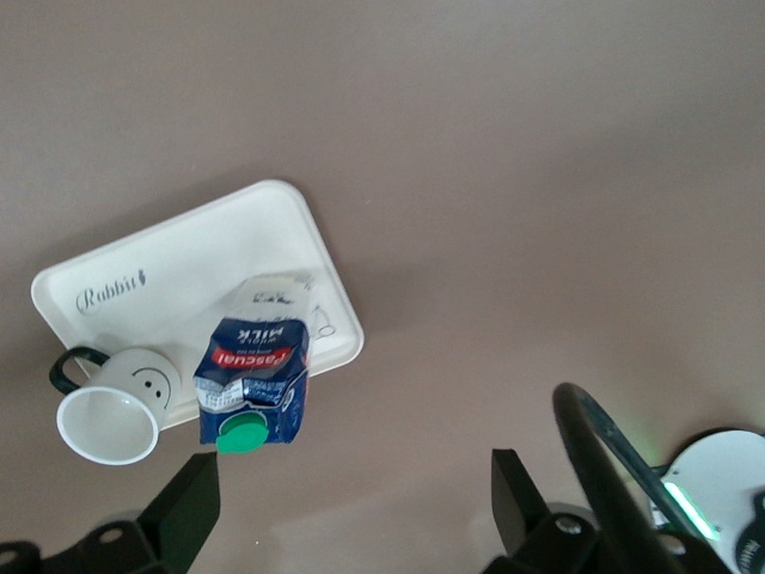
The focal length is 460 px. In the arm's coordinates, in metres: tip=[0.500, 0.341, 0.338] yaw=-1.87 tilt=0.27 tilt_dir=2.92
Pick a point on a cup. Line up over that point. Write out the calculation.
Cup: pixel (110, 419)
Spot straight below the gripper: (363, 222)
Error right in the picture ≈ -0.277 m
Error up in the picture ≈ -0.195 m
Picture right, in the arm's axes = (cos(yaw), sin(yaw)) = (cos(-1.87), sin(-1.87)) = (-0.295, -0.956)
Picture up, in the arm's axes = (-sin(yaw), cos(yaw)) = (0.956, -0.295)
Move = error right × picture right + error up × picture up = -0.277 × (-0.295, -0.956) + (-0.195) × (0.956, -0.295) = (-0.105, 0.322) m
New position = tip + move = (0.500, 0.341) + (-0.105, 0.322) = (0.395, 0.663) m
Distance to move = √((-0.105)² + 0.322²) = 0.339 m
Lined up before the move (within 0.02 m)? 0.339 ≥ 0.02, so no
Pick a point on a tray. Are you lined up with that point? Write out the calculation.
Tray: pixel (155, 289)
Spot straight below the gripper: (363, 222)
Error right in the picture ≈ -0.222 m
Error up in the picture ≈ -0.065 m
Picture right, in the arm's axes = (cos(yaw), sin(yaw)) = (cos(-1.87), sin(-1.87)) = (-0.295, -0.956)
Picture up, in the arm's axes = (-sin(yaw), cos(yaw)) = (0.956, -0.295)
Move = error right × picture right + error up × picture up = -0.222 × (-0.295, -0.956) + (-0.065) × (0.956, -0.295) = (0.003, 0.231) m
New position = tip + move = (0.500, 0.341) + (0.003, 0.231) = (0.503, 0.572) m
Distance to move = √(0.003² + 0.231²) = 0.231 m
Lined up (within 0.02 m)? 0.231 ≥ 0.02, so no
